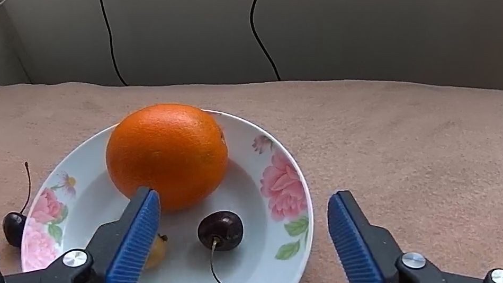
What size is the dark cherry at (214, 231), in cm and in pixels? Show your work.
Real size ≈ 2.5 cm
Endpoints: (197, 231), (243, 231)
Size in the image = 243 - 197 = 46 px
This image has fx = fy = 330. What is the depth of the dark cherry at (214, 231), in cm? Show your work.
Distance from the camera = focal length · real size / size in the image = 330 · 2.5 / 46 = 17.9 cm
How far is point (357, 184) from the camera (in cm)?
20.7
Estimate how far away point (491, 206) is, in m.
0.169
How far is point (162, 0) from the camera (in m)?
0.407
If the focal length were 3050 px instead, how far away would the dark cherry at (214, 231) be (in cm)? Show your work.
Distance from the camera = focal length · real size / size in the image = 3050 · 2.5 / 46 = 165.8 cm
